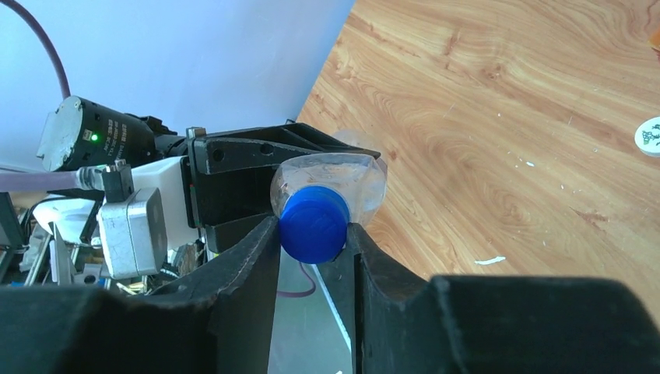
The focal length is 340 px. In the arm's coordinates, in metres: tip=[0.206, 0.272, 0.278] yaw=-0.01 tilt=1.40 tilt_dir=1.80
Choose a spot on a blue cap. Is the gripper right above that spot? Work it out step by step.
Blue cap: at (314, 218)
Spot straight below the gripper: (559, 274)
Error right in the image ~ 0.011 m (measured parallel to the ground, though from here the point appears left of the landing spot)
Error up in the image ~ -0.001 m
Image right, in the arm's axes = (cos(yaw), sin(yaw)) = (cos(-0.01), sin(-0.01)) = (1.000, -0.010)
Image up, in the arm's axes = (-sin(yaw), cos(yaw)) = (0.010, 1.000)
Move = error right * image right + error up * image up = 0.011 * (1.000, -0.010) + (-0.001) * (0.010, 1.000) = (0.011, -0.001) m
New position = tip + move = (0.206, 0.272) + (0.011, -0.001) = (0.217, 0.271) m
Distance to move = sqrt(0.011**2 + (-0.001)**2) = 0.011 m
Lined up (within 0.02 m)? 0.011 < 0.02, so yes
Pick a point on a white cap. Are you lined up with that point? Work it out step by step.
White cap: at (644, 143)
Spot straight below the gripper: (559, 274)
Error right in the image ~ 0.086 m
Error up in the image ~ 0.088 m
Image right, in the arm's axes = (cos(yaw), sin(yaw)) = (cos(-0.01), sin(-0.01)) = (1.000, -0.010)
Image up, in the arm's axes = (-sin(yaw), cos(yaw)) = (0.010, 1.000)
Move = error right * image right + error up * image up = 0.086 * (1.000, -0.010) + 0.088 * (0.010, 1.000) = (0.087, 0.087) m
New position = tip + move = (0.206, 0.272) + (0.087, 0.087) = (0.293, 0.359) m
Distance to move = sqrt(0.087**2 + 0.087**2) = 0.123 m
Lined up (within 0.02 m)? 0.123 >= 0.02, so no
